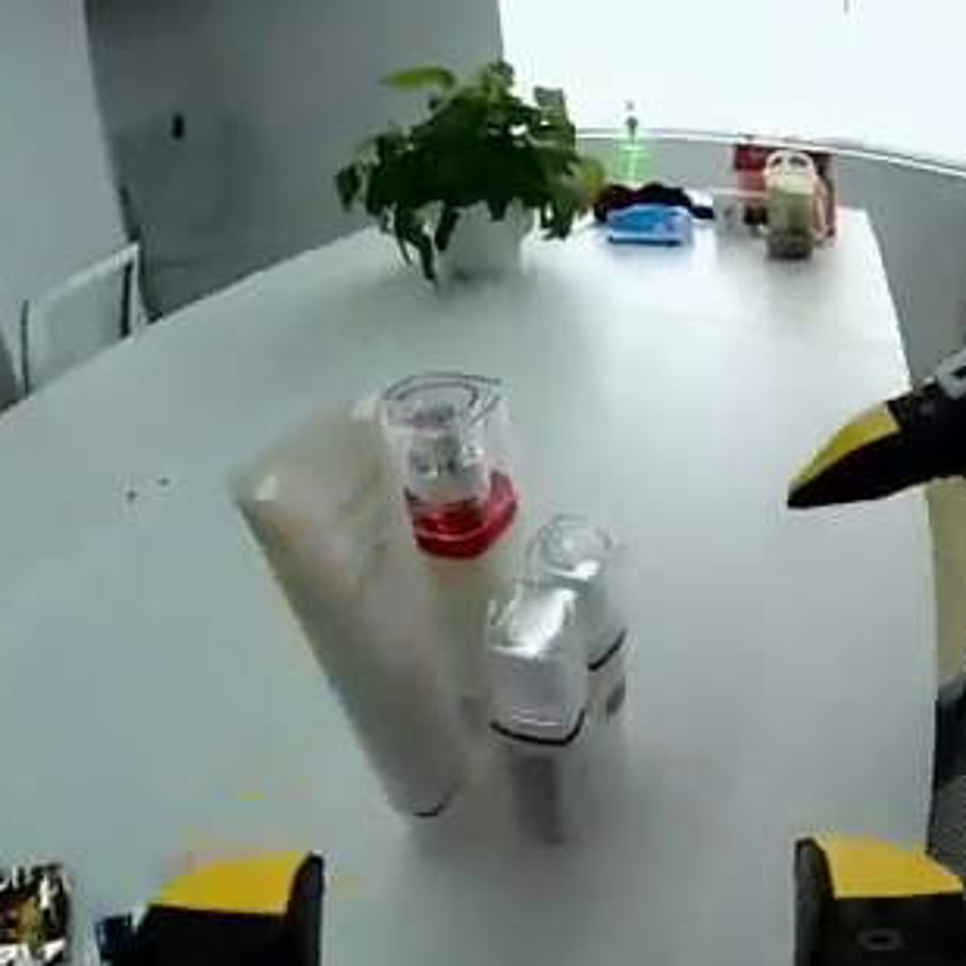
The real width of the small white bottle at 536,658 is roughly 0.030 metres.
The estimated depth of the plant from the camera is 0.774 metres.
